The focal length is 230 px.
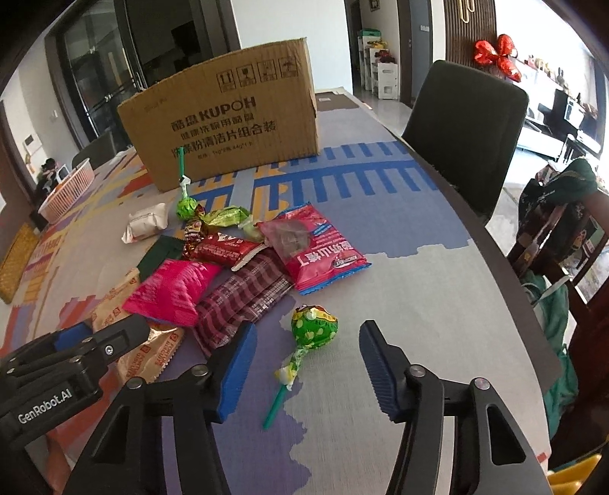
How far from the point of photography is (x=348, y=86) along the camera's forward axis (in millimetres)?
1094

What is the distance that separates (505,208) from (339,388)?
5.815ft

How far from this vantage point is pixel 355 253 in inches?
6.34

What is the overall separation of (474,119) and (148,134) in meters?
0.68

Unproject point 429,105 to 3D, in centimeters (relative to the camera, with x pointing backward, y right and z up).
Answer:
(-52.5, 36.8, 47.7)

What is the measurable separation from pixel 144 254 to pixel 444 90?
0.79m

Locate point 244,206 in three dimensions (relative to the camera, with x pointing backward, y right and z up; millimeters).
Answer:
(-227, -65, 57)

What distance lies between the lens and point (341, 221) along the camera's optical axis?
195mm

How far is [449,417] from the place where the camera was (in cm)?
9.4

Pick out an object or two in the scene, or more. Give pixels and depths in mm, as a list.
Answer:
- dark chair (468, 126): 426 mm
- cardboard box (228, 118): 211 mm
- green lollipop (314, 324): 119 mm

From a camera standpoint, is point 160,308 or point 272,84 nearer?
point 160,308

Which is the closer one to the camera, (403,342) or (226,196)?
(403,342)

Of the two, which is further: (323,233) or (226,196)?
(226,196)

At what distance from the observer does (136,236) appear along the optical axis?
21.0cm

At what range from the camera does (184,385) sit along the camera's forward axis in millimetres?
65

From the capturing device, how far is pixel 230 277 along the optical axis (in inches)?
6.47

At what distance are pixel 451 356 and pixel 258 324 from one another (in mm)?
126

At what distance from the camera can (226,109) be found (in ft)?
0.66
